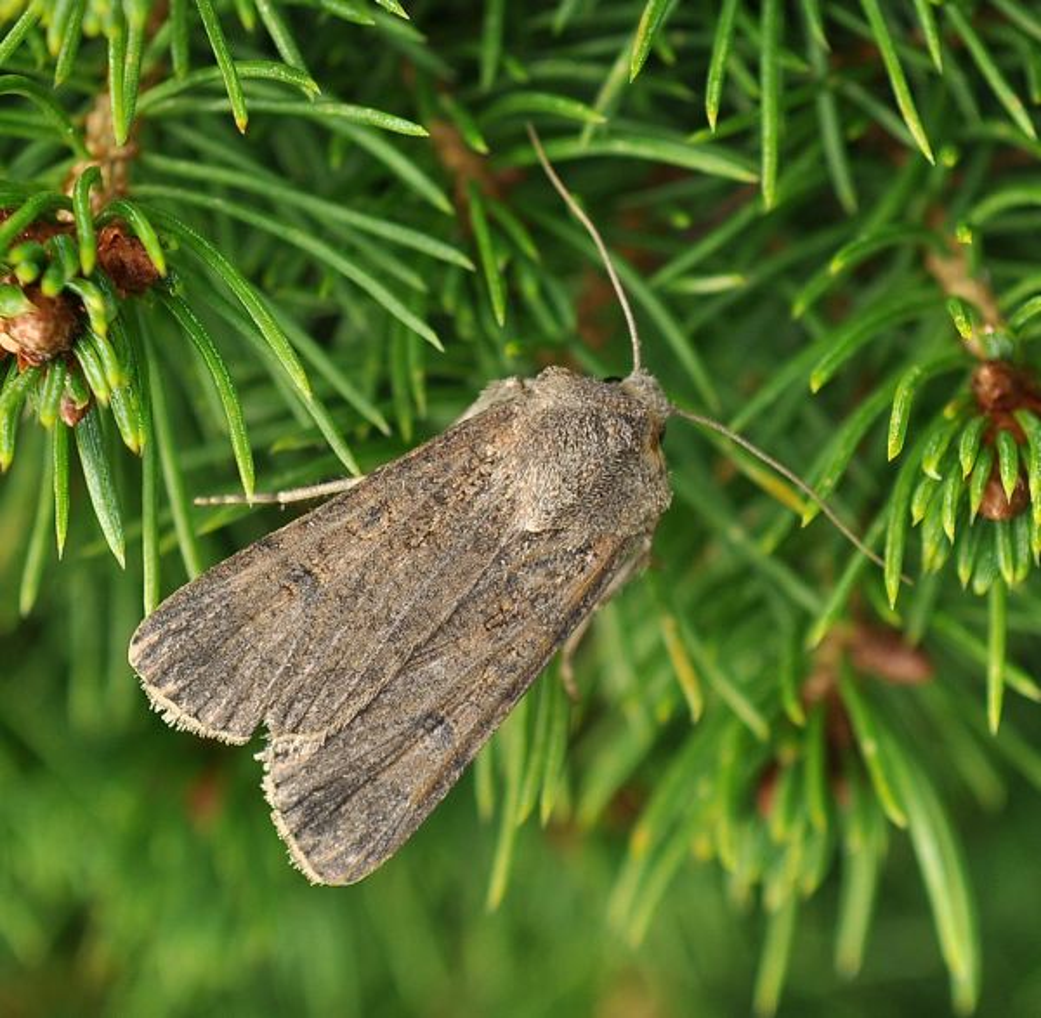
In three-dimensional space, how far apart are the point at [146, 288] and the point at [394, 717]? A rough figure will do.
They're about 2 cm apart.
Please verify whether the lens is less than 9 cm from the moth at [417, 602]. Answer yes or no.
Yes.
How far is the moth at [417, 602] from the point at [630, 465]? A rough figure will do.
1 cm or so.
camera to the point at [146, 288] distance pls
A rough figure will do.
5 cm.
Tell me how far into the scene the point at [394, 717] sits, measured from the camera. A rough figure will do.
Estimated at 6 cm.
